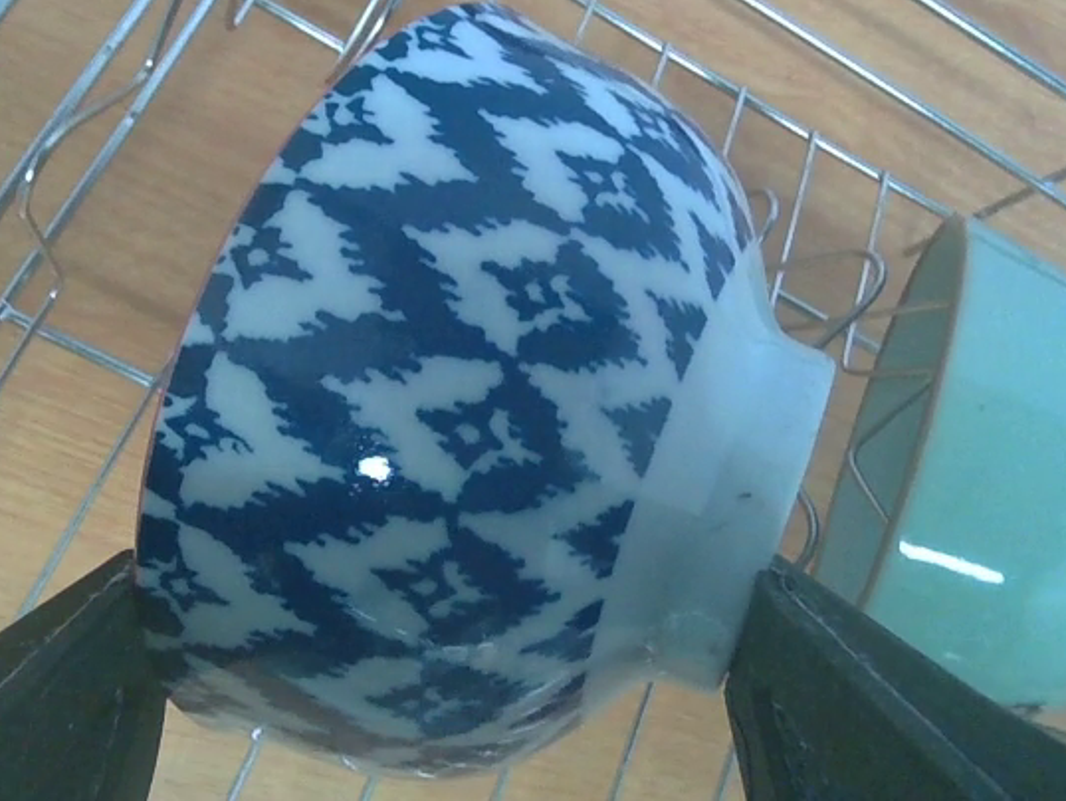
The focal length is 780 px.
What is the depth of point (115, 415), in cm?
21.6
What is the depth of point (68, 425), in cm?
21.2
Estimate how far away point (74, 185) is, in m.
0.227
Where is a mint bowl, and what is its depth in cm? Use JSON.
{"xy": [975, 445], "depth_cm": 14.4}
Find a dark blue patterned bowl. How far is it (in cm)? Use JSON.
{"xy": [450, 365], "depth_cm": 7.2}
